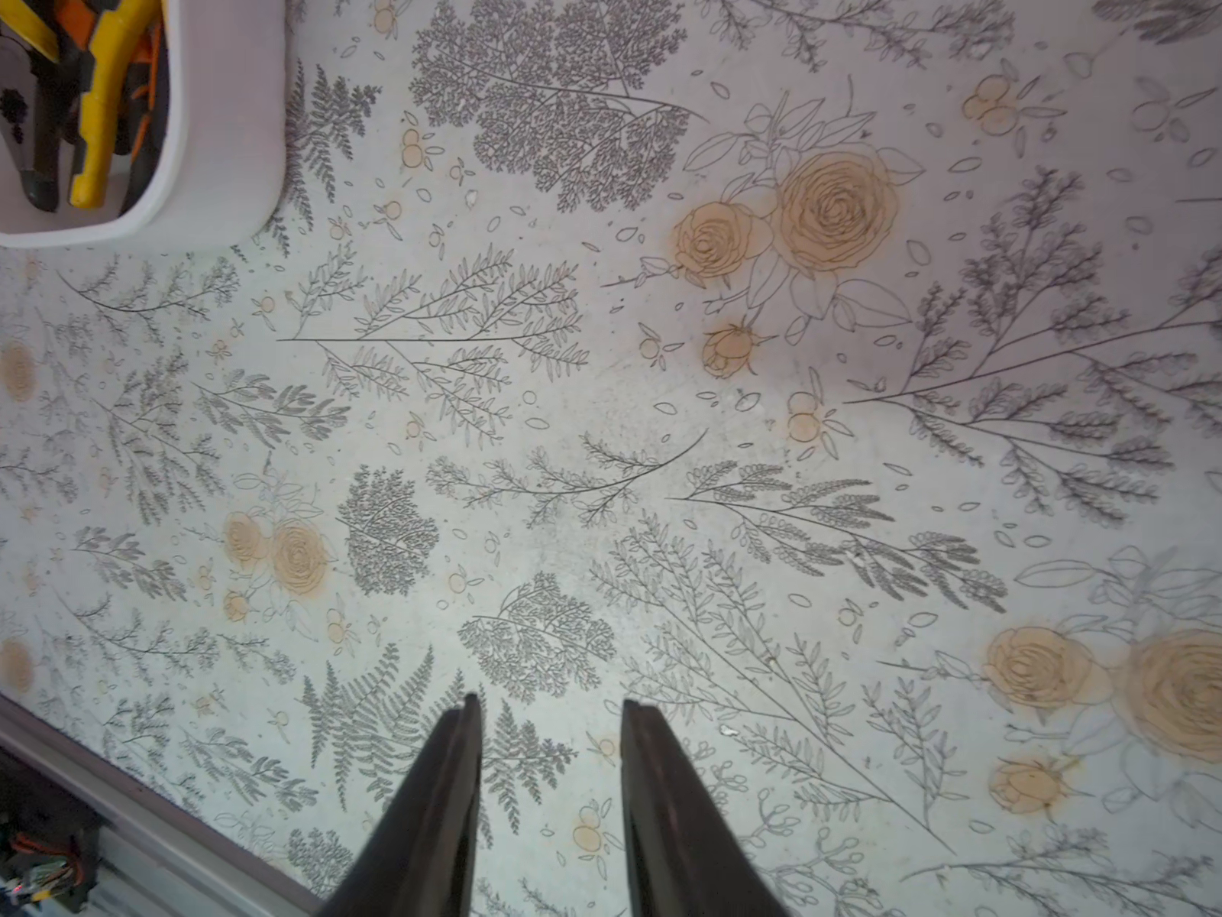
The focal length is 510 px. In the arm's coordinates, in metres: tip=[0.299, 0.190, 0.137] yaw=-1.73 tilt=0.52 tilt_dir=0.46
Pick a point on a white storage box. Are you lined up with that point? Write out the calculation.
White storage box: pixel (206, 202)
Spot straight below the gripper: (645, 564)
Offset right in the image ≈ -0.198 m
Offset up in the image ≈ 0.149 m
Image right, in the arm's axes = (cos(yaw), sin(yaw)) = (cos(-1.73), sin(-1.73)) = (-0.159, -0.987)
Image up, in the arm's axes = (-sin(yaw), cos(yaw)) = (0.987, -0.159)
Move = offset right × image right + offset up × image up = -0.198 × (-0.159, -0.987) + 0.149 × (0.987, -0.159) = (0.179, 0.172) m
Target = tip + move = (0.299, 0.190) + (0.179, 0.172) = (0.478, 0.362) m
Distance to move = √(0.179² + 0.172²) = 0.248 m
Lined up (within 0.02 m)? 0.248 ≥ 0.02, so no
